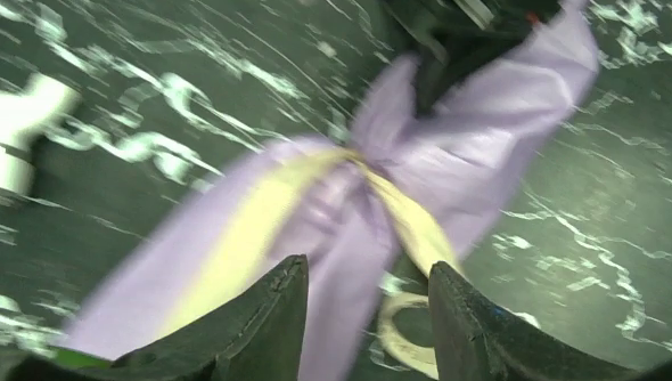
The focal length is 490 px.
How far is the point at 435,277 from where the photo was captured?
0.428 feet

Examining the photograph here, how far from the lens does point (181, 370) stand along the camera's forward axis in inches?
2.68

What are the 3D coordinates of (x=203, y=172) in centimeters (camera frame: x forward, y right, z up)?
(32.2, -8.4, 1.1)

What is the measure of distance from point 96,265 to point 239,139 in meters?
0.12

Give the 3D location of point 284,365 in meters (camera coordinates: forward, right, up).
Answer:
(0.112, -0.012, -0.040)

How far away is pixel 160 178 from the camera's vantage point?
1.065 ft

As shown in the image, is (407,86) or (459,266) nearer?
(407,86)

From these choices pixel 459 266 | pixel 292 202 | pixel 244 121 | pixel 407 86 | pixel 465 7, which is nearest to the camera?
pixel 465 7

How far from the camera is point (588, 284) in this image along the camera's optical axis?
28.3cm

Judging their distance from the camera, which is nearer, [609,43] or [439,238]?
[439,238]

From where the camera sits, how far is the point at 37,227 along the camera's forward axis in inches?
12.96

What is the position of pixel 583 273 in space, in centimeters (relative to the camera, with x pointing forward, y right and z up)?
(28.4, 15.0, -5.0)

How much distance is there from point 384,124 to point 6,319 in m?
0.27

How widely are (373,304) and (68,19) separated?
0.28 metres

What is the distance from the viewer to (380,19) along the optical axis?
12.77 inches

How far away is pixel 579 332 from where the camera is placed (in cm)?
27.9

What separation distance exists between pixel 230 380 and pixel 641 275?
0.29 m

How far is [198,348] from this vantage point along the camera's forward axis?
8.1 cm

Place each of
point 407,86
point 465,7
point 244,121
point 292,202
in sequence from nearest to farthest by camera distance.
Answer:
point 465,7 < point 292,202 < point 407,86 < point 244,121

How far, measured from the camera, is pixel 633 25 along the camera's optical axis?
0.997 ft

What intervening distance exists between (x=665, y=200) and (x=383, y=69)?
0.19m

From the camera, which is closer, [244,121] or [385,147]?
[385,147]

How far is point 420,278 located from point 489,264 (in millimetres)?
43
